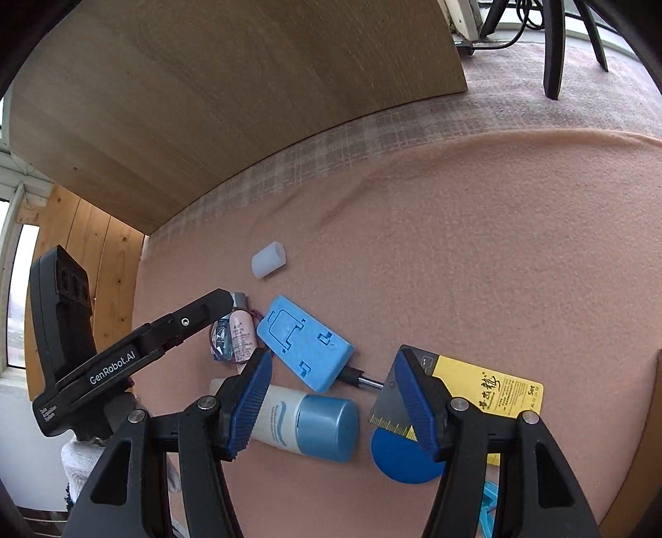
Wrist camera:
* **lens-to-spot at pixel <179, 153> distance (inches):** 9
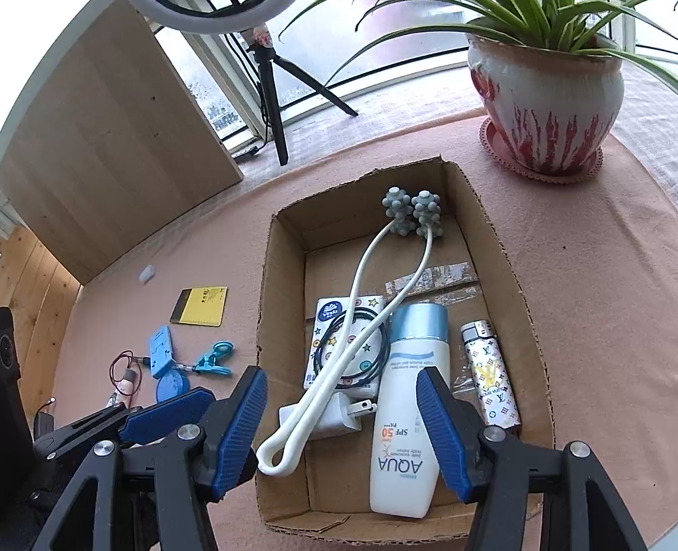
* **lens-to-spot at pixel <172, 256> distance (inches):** 17
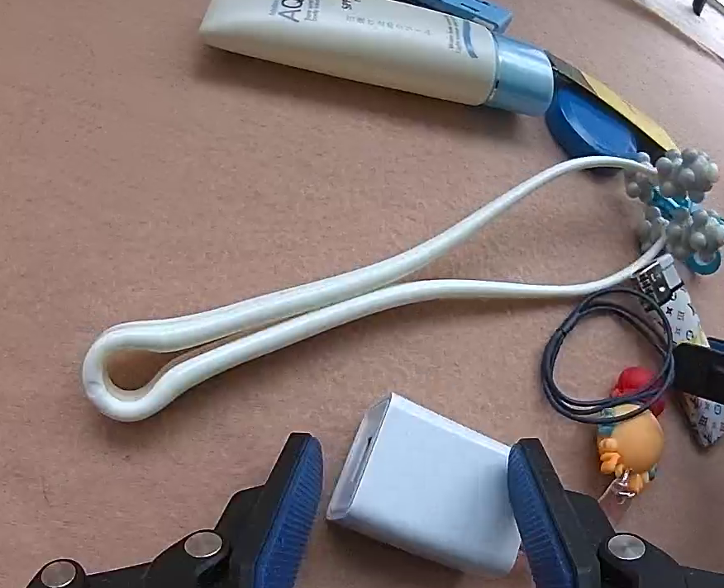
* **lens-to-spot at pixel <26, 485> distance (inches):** 4
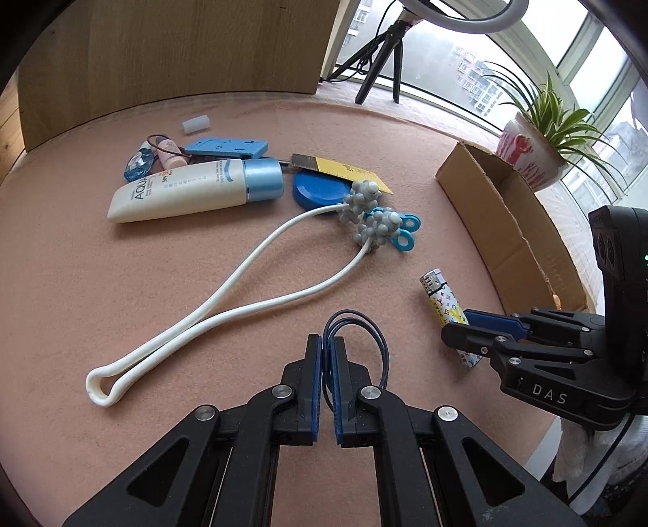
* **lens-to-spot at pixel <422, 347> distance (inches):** 7
